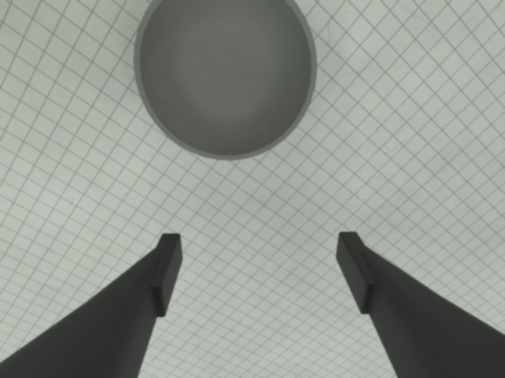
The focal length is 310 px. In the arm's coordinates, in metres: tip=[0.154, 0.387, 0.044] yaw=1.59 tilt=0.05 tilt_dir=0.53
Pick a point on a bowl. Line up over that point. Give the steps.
Bowl: at (226, 73)
Going straight down, the gripper lands at: (249, 154)
Error right in the image: about -0.013 m
Error up in the image: about 0.051 m
Image right, in the arm's axes = (cos(yaw), sin(yaw)) = (cos(1.59), sin(1.59)) = (-0.019, 1.000)
Image up, in the arm's axes = (-sin(yaw), cos(yaw)) = (-1.000, -0.019)
Move = error right * image right + error up * image up = -0.013 * (-0.019, 1.000) + 0.051 * (-1.000, -0.019) = (-0.051, -0.014) m
New position = tip + move = (0.154, 0.387) + (-0.051, -0.014) = (0.103, 0.373) m
Distance to move = sqrt((-0.051)^2 + (-0.014)^2) = 0.053 m
Lined up before moving (within 0.02 m)? 0.053 >= 0.02, so no
